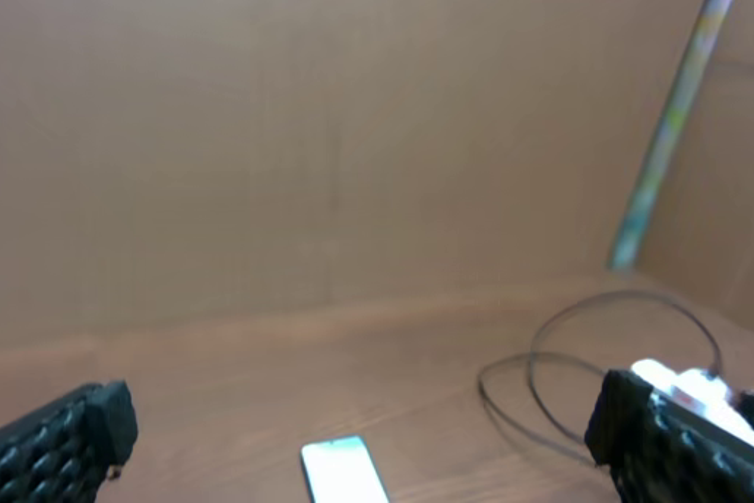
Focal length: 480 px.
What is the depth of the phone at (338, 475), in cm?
53.2
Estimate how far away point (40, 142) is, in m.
0.57
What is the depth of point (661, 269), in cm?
105.6
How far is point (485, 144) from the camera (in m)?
0.84
